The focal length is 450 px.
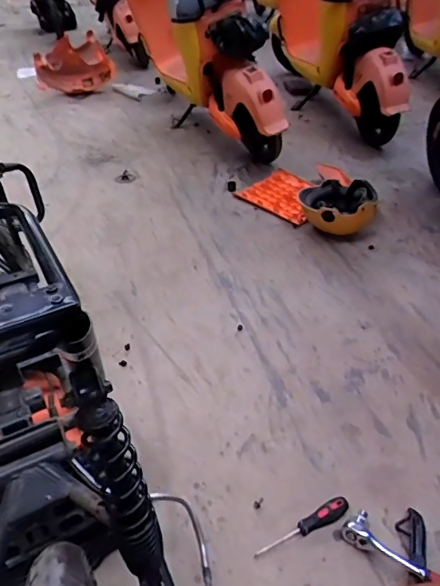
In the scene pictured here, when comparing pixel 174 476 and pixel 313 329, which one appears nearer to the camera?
pixel 174 476

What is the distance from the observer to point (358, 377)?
1.138 metres

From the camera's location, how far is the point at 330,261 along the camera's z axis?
1499 mm

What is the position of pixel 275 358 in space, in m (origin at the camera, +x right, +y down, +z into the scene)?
(0.145, 0.173, 1.179)

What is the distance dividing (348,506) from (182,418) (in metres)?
0.393

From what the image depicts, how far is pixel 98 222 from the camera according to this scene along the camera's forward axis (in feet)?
5.400

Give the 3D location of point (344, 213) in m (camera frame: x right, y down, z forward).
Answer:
(0.420, -0.269, 1.511)

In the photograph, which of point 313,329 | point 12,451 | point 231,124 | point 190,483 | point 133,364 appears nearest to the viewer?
point 12,451

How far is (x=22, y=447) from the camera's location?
620 millimetres

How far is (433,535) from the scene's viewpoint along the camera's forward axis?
840 millimetres

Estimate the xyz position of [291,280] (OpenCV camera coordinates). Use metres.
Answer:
(0.224, -0.041, 1.413)

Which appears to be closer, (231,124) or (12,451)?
(12,451)

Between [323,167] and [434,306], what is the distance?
83.5cm

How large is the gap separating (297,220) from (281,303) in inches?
19.88

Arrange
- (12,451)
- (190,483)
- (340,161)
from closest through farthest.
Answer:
(12,451)
(190,483)
(340,161)

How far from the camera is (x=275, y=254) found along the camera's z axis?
152.8 centimetres

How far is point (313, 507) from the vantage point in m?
0.872

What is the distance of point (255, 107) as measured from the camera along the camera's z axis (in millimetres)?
1845

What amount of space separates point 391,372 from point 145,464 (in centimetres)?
64.8

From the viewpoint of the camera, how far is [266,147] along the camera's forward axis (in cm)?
202.2

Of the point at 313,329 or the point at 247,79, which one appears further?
the point at 247,79

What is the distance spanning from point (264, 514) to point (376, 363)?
0.504 m

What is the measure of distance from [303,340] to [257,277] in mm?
303
